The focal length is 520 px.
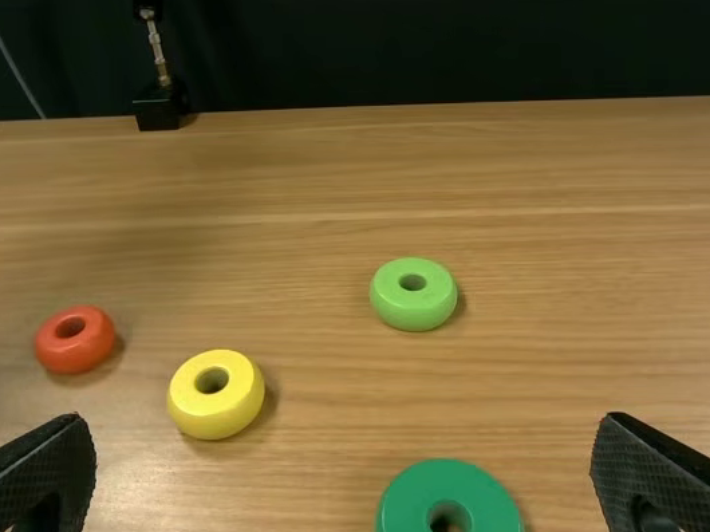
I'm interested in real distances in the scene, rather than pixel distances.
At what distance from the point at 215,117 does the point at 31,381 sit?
1.252ft

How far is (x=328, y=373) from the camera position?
0.29m

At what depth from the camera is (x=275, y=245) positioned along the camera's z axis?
1.270ft

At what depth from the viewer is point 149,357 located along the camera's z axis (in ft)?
1.00

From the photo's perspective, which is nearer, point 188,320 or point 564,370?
point 564,370

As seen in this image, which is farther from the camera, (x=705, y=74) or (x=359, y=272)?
(x=705, y=74)

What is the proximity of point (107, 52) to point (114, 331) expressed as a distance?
486 mm

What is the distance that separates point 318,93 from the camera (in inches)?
25.98

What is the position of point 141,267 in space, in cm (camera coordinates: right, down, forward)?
(-15.5, 0.1, 37.2)

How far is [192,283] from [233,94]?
1.288 feet

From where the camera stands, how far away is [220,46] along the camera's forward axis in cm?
63.2

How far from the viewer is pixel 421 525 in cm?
20.3

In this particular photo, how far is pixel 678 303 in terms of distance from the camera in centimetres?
32.4

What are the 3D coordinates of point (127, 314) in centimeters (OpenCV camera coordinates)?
(-14.8, 3.1, 33.4)

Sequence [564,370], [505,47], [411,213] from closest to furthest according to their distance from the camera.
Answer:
[564,370], [411,213], [505,47]

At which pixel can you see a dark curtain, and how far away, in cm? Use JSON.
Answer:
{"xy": [454, 23], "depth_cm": 60.5}

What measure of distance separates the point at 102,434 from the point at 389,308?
167 millimetres

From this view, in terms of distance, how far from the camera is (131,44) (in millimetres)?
631
